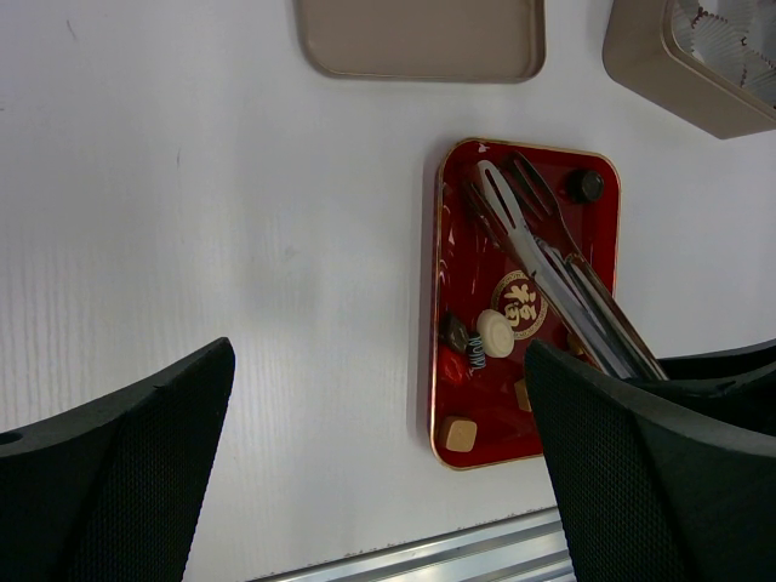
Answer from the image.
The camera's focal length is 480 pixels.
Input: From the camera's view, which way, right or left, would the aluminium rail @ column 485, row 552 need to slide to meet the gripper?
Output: left
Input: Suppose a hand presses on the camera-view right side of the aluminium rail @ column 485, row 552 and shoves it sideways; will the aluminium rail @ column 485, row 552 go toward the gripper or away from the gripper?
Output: toward the gripper
